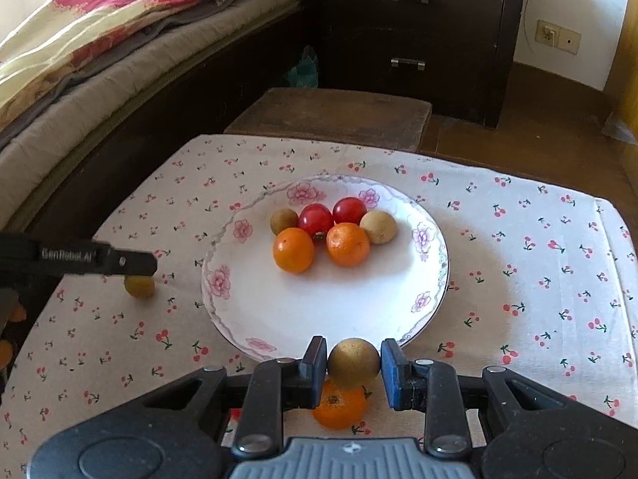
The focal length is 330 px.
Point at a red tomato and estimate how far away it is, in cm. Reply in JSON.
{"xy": [349, 209], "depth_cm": 27.6}
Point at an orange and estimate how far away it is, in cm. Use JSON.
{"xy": [347, 241], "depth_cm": 25.1}
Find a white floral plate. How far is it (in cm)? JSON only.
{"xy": [268, 311], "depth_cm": 24.6}
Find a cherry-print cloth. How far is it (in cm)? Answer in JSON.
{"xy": [544, 295], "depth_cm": 24.7}
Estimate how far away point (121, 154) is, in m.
0.359
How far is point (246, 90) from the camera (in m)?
0.602
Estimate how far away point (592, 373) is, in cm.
19.9
